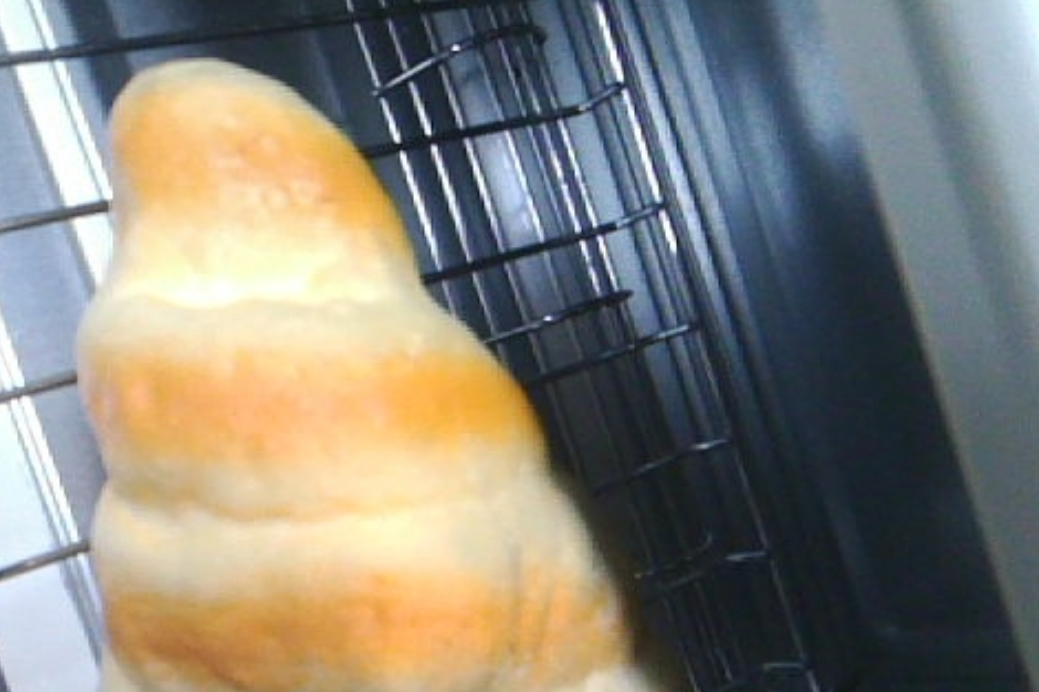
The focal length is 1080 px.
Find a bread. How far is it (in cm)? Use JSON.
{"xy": [339, 531], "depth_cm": 11.0}
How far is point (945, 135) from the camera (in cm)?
8.3
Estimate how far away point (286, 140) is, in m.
0.13
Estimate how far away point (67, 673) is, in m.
0.18
